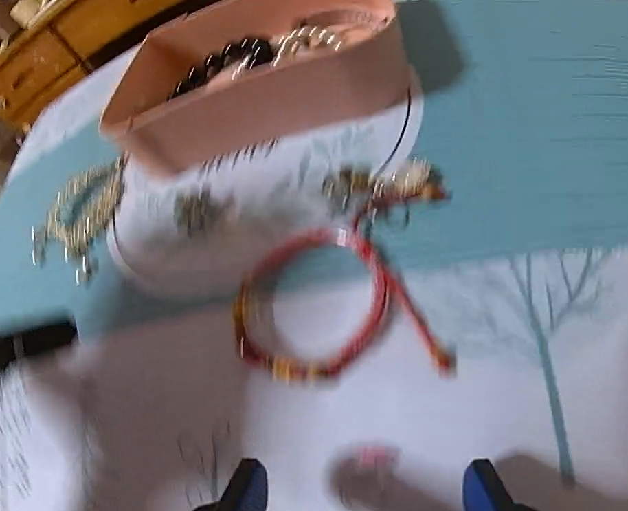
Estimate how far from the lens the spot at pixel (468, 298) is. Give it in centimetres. The camera is 14.5 centimetres from the spot at pixel (468, 298).
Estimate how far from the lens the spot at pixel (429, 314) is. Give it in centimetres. The camera is 14.7 centimetres from the spot at pixel (429, 314).
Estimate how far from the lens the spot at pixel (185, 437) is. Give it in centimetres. The camera is 15.8 centimetres from the spot at pixel (185, 437).
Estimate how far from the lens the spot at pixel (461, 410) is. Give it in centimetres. The camera is 12.6 centimetres from the spot at pixel (461, 410).
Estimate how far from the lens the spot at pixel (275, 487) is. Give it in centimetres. The camera is 13.5 centimetres from the spot at pixel (275, 487).
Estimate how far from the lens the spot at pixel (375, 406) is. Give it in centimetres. The camera is 13.7 centimetres from the spot at pixel (375, 406).
